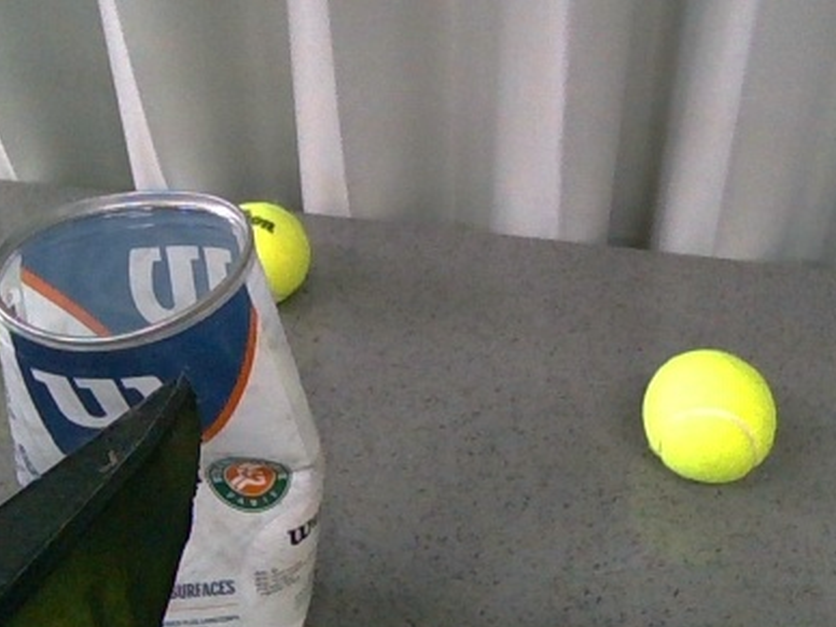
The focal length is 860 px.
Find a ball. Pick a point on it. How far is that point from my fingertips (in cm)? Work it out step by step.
Where the fingertips would meet: at (540, 407), depth ≈ 10.0 cm
Ball: at (709, 414), depth ≈ 42.4 cm
Ahead = object depth − fingertip depth = 42.4 − 10.0 = 32.4 cm
Right of the fingertips ≈ 10.9 cm
Down from the fingertips ≈ 7.6 cm
Straight-line distance = √(ahead² + right² + down²) = √(32.4² + 10.9² + 7.6²) = 35.0 cm
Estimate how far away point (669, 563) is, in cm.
41.1
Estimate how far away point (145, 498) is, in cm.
8.6
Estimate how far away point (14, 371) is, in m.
0.216
